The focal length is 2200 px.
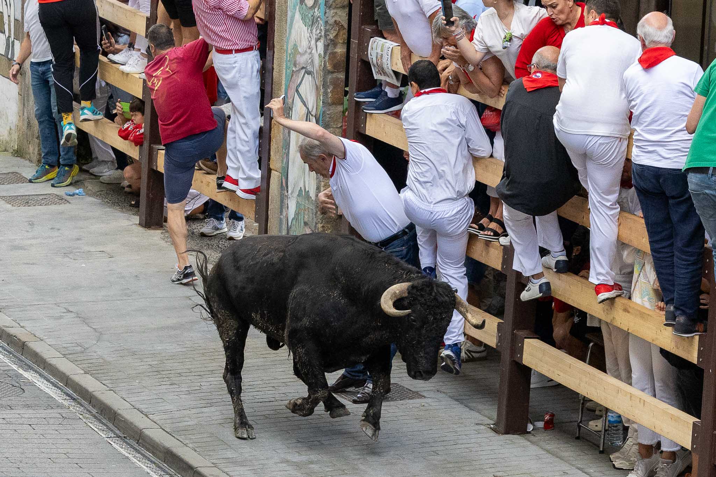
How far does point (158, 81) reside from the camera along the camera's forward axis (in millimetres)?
23750

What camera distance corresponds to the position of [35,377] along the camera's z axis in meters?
18.7

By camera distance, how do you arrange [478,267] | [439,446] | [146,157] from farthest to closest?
[146,157] > [478,267] > [439,446]

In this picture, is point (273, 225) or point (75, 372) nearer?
point (75, 372)

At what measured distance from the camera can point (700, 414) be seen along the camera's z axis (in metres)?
14.6

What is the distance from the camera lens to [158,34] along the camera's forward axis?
78.5 feet

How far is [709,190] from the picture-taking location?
12.7 meters

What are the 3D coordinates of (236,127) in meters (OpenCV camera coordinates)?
(-1.29, -1.19, 23.45)

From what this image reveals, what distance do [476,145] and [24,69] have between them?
17.2 metres

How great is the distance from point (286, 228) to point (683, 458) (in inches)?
349

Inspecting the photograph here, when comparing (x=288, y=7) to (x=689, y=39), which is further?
(x=288, y=7)

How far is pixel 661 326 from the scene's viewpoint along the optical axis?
14211 mm

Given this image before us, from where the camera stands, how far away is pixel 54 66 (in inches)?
1164

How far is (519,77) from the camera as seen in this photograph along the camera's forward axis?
16.0m

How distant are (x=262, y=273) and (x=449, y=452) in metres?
1.90

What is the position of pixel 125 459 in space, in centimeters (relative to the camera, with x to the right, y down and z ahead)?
(-166, 158, 1574)

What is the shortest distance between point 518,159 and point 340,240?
151cm

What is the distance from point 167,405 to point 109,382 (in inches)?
40.7

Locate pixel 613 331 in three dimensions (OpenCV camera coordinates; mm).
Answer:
(1846, 672, 15891)

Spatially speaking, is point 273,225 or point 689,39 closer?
point 689,39

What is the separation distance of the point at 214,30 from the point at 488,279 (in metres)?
3.74

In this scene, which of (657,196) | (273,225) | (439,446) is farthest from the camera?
(273,225)

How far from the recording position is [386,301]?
14102 mm
